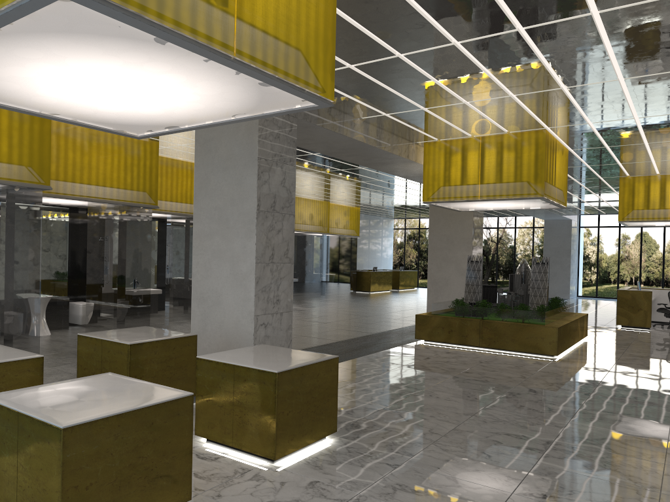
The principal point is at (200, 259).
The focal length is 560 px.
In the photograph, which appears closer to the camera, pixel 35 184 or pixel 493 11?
pixel 493 11

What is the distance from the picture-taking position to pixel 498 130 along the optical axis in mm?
14491

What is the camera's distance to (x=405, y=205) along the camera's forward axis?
118ft

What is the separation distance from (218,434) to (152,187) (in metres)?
10.9

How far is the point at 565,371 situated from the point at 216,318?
27.4 ft

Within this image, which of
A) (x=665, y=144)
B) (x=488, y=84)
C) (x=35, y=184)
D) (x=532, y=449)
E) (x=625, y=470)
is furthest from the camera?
(x=665, y=144)

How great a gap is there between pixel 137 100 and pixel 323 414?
15.2ft

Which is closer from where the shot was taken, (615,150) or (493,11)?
(493,11)

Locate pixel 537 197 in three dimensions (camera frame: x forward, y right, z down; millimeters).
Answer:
(14354, 8699, -1589)

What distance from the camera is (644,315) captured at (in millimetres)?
21252

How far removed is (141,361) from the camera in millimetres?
8502

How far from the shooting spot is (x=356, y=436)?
7.86 metres

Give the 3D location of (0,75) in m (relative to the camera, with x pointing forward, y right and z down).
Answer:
(5.23, -1.85, -1.72)

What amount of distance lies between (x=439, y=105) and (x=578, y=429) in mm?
7107

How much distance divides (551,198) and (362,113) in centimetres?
625

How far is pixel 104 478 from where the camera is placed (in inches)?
184

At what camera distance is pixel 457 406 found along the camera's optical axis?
9.55 meters

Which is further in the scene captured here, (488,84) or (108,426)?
(488,84)

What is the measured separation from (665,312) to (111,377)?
25.1 m

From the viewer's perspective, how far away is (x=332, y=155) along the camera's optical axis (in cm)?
1568

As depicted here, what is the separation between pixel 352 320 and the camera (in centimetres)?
2197

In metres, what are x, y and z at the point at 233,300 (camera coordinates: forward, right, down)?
(10.90, 0.67, 0.80)

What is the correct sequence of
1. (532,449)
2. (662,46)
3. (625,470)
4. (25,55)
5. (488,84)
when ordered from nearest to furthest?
(25,55)
(625,470)
(532,449)
(662,46)
(488,84)
